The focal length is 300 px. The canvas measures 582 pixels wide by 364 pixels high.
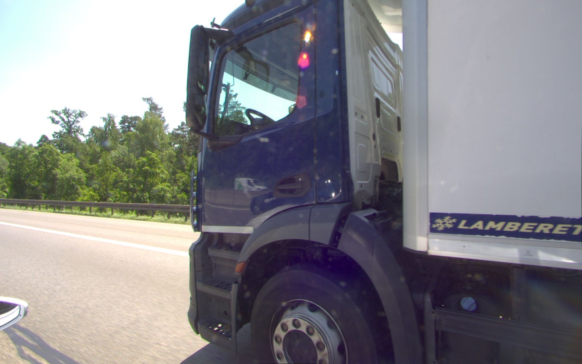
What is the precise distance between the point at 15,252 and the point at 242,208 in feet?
26.1

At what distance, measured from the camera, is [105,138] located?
54.0 metres

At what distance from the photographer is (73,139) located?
57.7 metres

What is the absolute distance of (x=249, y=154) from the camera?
2239 mm

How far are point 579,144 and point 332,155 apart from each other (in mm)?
1111

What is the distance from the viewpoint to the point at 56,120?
2554 inches

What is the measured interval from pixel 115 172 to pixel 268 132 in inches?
1818

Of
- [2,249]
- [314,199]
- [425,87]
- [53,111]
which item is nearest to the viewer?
[425,87]

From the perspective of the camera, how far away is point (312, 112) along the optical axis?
194 cm

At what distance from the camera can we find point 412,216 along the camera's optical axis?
7.48 feet

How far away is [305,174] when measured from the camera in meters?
1.97

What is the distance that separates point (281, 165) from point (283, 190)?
0.17 metres

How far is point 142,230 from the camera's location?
417 inches

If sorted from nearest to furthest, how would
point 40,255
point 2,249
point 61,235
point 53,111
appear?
point 40,255 < point 2,249 < point 61,235 < point 53,111

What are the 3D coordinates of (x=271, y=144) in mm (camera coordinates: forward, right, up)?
(2097, -143, 292)

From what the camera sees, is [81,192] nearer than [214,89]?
No

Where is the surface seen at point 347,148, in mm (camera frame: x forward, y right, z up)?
(1834, 347, 234)

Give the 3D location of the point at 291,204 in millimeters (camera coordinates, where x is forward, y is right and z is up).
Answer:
(2018, 3, -110)

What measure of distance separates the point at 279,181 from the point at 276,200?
0.14 m

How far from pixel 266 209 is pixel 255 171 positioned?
28cm

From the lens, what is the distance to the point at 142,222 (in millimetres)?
13687

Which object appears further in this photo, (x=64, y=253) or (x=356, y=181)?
(x=64, y=253)

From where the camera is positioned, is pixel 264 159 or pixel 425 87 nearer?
pixel 425 87
